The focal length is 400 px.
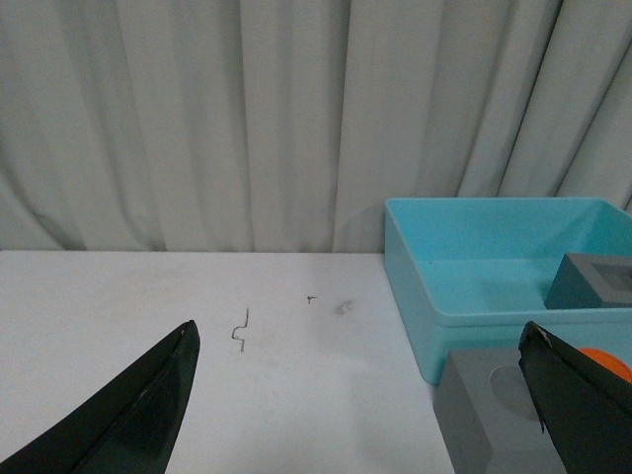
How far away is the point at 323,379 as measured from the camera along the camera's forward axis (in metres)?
0.400

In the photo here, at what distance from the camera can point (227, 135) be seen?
19.29 inches

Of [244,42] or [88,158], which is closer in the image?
[244,42]

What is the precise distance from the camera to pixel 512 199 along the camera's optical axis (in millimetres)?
535

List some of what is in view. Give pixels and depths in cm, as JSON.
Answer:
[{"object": "round-recess cube", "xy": [489, 410], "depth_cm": 27.9}]

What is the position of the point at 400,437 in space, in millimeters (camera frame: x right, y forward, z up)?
(75, 347, -173)

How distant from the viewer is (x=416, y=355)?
41.5 cm

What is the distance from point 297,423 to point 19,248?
51.5cm

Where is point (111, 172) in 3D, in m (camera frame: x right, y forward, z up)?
(-0.265, 0.508, 0.091)

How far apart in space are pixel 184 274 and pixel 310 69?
31.6cm

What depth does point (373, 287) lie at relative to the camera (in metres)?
0.528

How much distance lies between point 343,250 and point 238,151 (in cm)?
21.1

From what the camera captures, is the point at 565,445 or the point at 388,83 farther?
the point at 388,83

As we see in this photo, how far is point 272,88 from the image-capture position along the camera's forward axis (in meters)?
0.450

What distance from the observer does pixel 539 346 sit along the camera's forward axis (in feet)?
0.302

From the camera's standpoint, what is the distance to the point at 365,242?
1.923ft

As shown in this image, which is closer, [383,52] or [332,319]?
[383,52]

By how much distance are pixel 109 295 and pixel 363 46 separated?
43.4cm
